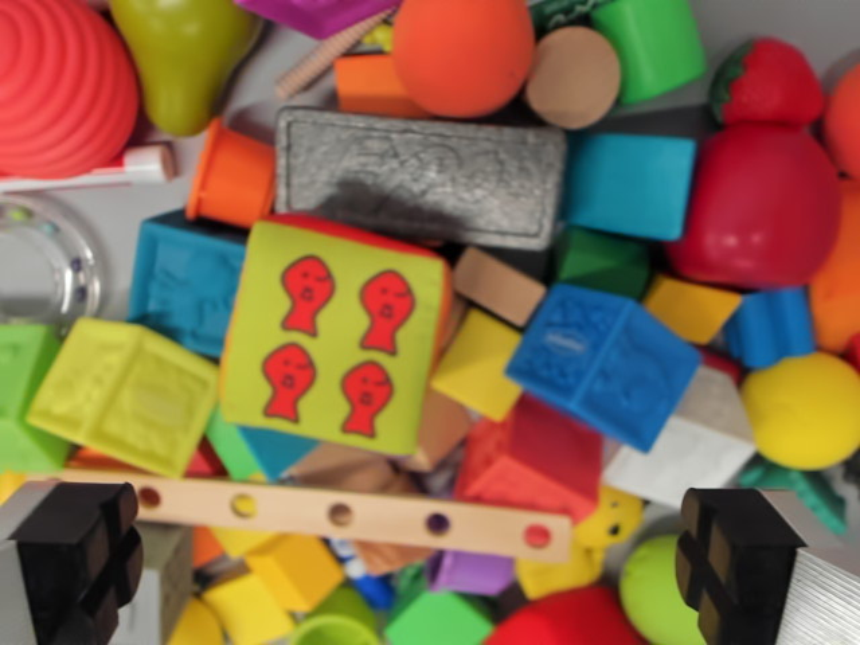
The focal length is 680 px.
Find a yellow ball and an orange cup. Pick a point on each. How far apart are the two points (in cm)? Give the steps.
Yellow ball: at (802, 410), depth ≈ 33.8 cm
Orange cup: at (231, 175), depth ≈ 30.9 cm
Difference in the image plane ≈ 29.4 cm
Depth difference = 33.8 - 30.9 = 2.9 cm
Total distance = sqrt(difference in the image plane^2 + depth difference^2) = sqrt(29.4^2 + 2.9^2) = 29.5 cm
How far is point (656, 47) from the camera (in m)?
0.300
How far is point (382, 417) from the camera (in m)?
0.257
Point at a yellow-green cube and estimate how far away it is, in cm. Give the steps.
Location: (336, 336)
Opposite edges: (311, 437), (358, 232)
Apparent span = sqrt((358 - 311)^2 + (437 - 232)^2) = 210 px
Real span ≈ 7.9 cm
Distance = focal length * real span / apparent span = 680 * 7.9 / 210 = 25.6 cm
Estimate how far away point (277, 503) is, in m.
0.350
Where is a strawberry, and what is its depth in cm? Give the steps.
Location: (769, 83)
Opposite edges: (714, 80), (819, 82)
Apparent span = sqrt((819 - 714)^2 + (82 - 80)^2) = 105 px
Real span ≈ 4.8 cm
Distance = focal length * real span / apparent span = 680 * 4.8 / 105 = 31.1 cm
